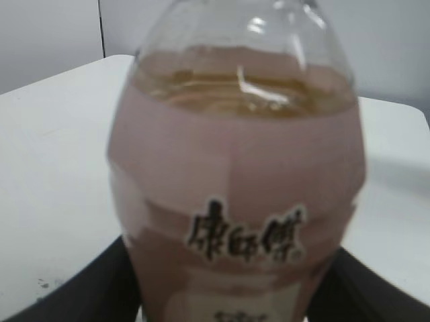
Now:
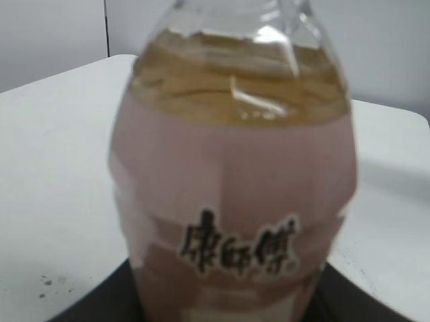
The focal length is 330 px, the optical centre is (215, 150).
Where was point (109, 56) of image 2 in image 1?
[104, 56]
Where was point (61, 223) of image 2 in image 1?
[58, 224]
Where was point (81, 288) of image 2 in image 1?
hidden
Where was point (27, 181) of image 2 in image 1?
[23, 183]
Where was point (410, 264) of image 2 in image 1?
[412, 259]
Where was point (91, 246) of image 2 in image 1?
[89, 247]
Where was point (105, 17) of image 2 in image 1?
[100, 17]
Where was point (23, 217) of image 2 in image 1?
[19, 220]
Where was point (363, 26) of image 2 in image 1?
[359, 21]
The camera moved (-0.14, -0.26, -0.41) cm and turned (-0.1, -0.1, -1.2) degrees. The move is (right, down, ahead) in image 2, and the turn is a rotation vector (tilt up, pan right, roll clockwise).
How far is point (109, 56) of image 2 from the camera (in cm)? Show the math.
In image 1: (104, 56)
Lens distortion: small
Corrected for the turn = (104, 56) rotated by (0.1, 0.1, 1.2) degrees = (107, 53)
Parallax in y = 53 − 56 = -3 px, too small to triangulate
Estimated depth ≈ 72.7 cm
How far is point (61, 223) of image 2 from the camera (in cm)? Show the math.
In image 1: (58, 224)
Lens distortion: small
Corrected for the turn = (58, 224) rotated by (0.1, 0.1, 1.2) degrees = (57, 220)
Parallax in x = 57 − 61 = -4 px, too small to triangulate
Estimated depth ≈ 29.1 cm
